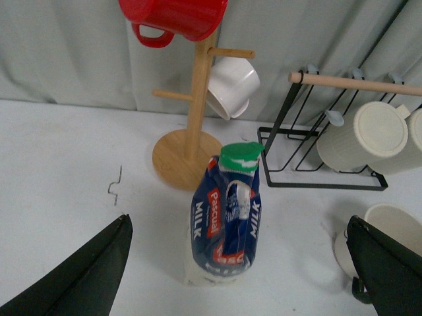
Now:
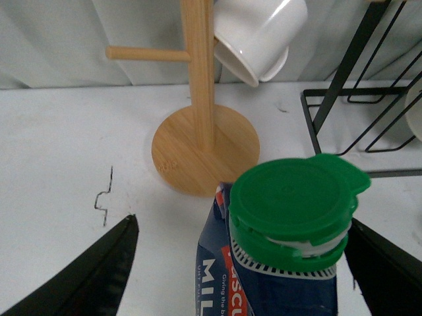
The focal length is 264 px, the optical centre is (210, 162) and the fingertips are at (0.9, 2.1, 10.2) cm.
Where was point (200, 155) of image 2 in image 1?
[186, 162]
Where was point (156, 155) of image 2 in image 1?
[155, 160]
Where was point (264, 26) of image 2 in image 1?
[235, 86]
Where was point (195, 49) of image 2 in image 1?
[197, 94]
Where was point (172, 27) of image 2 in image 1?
[176, 77]
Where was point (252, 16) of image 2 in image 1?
[229, 80]
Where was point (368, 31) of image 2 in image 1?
[292, 97]
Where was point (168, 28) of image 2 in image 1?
[173, 78]
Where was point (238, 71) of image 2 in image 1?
[218, 110]
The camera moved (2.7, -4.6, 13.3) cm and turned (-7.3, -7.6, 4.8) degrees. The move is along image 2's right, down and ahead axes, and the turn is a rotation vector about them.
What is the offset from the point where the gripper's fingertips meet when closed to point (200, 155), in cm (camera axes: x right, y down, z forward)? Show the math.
Same point in image 1: (186, 162)
Lens distortion: small
Corrected for the turn = (186, 162) rotated by (7.3, 7.6, -4.8) degrees = (220, 129)
Shift in y = 129 − 155 = -26 px
Pixels from centre = 129 − 162 = -33 px
Depth = (focal length × move down − pixels from centre × move ahead) ÷ shift = (264 × (-4.6) − (-33) × 13.3) ÷ (-26) = (-1214.4 − (-438.9)) ÷ (-26) = -775.5 ÷ (-26) = 29.8 cm
Right of the camera = (x − centre x) × depth ÷ focal length = (200 − 210) × 29.8 ÷ 264 = -1.1 cm
Down from the camera = (y − centre y) × depth ÷ focal length = (155 − 162) × 29.8 ÷ 264 = -0.8 cm
Offset = (right, down, depth) − fingertips = (-1.1, -0.8, 29.8) − (0.9, 2.1, 10.2) = (-2.0, -2.9, 19.6) cm
Would the fingertips close on that exact spot? no
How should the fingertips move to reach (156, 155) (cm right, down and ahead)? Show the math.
Same point in image 1: (155, 160)
Lens distortion: small
Corrected for the turn = (155, 160) rotated by (7.3, 7.6, -4.8) degrees = (189, 130)
Shift in x = 189 − 156 = 33 px
Pixels from centre = 189 − 210 = -21 px
Depth = (focal length × move right − pixels from centre × move ahead) ÷ shift = (264 × 2.7 − (-21) × 13.3) ÷ 33 = (712.8 − (-279.3)) ÷ 33 = 992.1 ÷ 33 = 30.1 cm
Right of the camera = (x − centre x) × depth ÷ focal length = (156 − 210) × 30.1 ÷ 264 = -6.2 cm
Down from the camera = (y − centre y) × depth ÷ focal length = (155 − 162) × 30.1 ÷ 264 = -0.8 cm
Offset = (right, down, depth) − fingertips = (-6.2, -0.8, 30.1) − (0.9, 2.1, 10.2) = (-7.1, -2.9, 19.9) cm
Would the fingertips close on that exact spot? no
